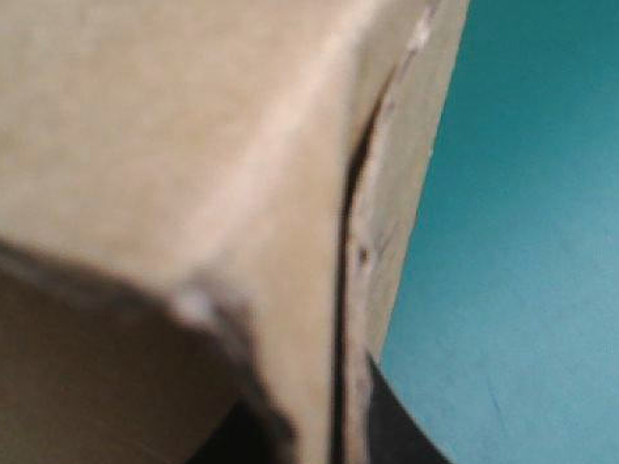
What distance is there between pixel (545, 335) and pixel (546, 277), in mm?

28 mm

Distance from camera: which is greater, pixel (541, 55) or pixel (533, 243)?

pixel (541, 55)

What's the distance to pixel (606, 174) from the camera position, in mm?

319 mm

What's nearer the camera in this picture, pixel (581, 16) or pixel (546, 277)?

pixel (546, 277)

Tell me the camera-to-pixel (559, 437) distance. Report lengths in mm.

257 mm

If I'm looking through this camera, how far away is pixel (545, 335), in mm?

275 mm

